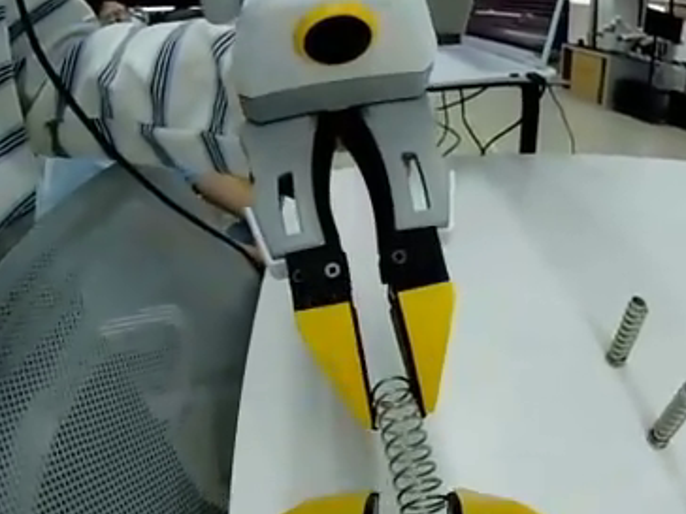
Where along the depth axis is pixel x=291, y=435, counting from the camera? 23.6 cm
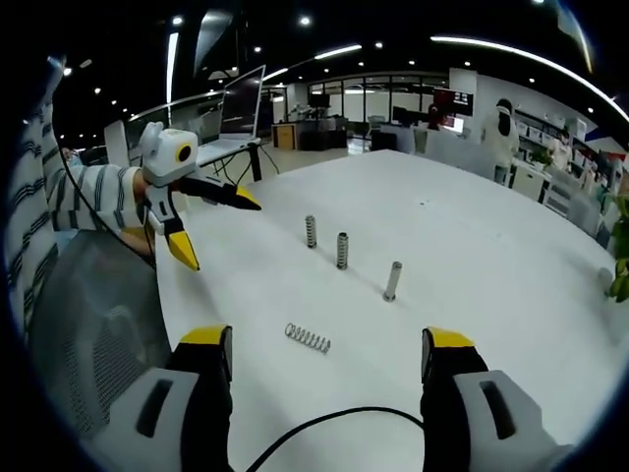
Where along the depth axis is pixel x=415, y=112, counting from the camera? 406.0 cm
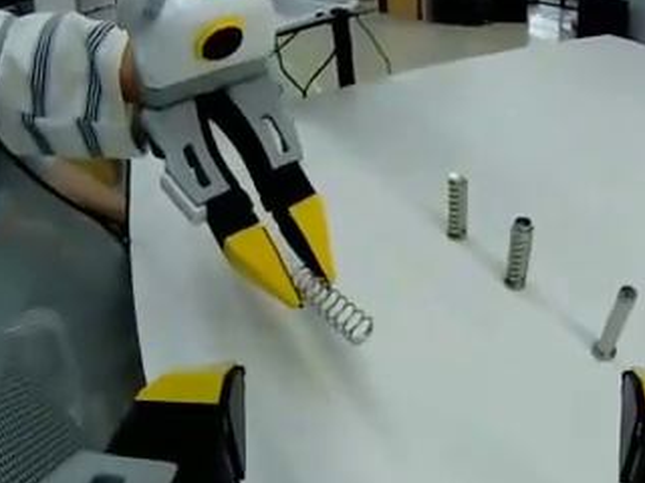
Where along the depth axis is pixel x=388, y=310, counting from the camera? 29.8 cm
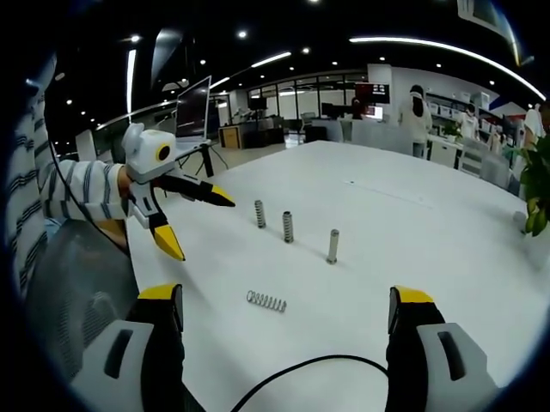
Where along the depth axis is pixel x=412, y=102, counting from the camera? 153.8 cm
